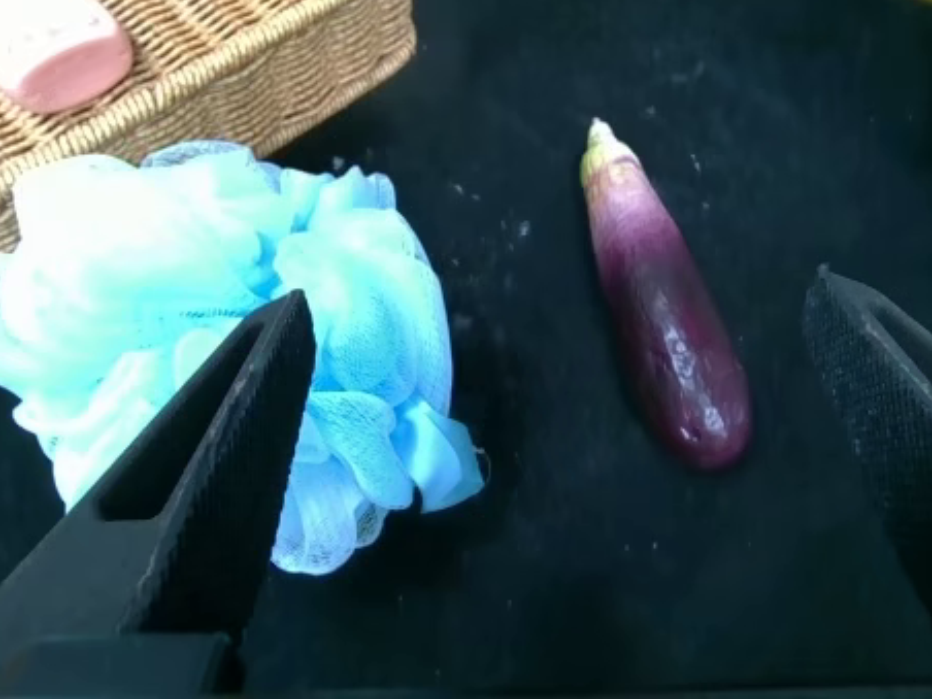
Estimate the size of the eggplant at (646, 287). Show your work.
Real span ≈ 15.2 cm
Edge pixels: (585, 152), (726, 464)
Span in the image = √((726 - 585)² + (464 - 152)²) = 342 px
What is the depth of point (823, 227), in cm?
33.2
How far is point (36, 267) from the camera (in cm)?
15.8
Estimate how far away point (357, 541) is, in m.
0.188
